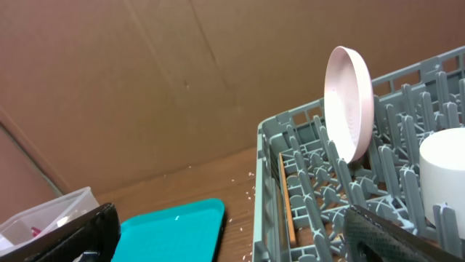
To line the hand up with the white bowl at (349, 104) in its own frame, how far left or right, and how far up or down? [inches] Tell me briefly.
Shift 7.4 inches right and 1.8 inches down.
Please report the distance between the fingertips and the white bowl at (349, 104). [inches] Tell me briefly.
That's about 13.6 inches.
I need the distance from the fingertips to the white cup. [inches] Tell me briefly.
About 9.1 inches from the white cup.
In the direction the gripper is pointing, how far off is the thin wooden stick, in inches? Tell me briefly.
5.7 inches.
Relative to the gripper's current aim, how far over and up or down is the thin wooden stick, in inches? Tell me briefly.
3.2 inches right and 7.3 inches down should do it.
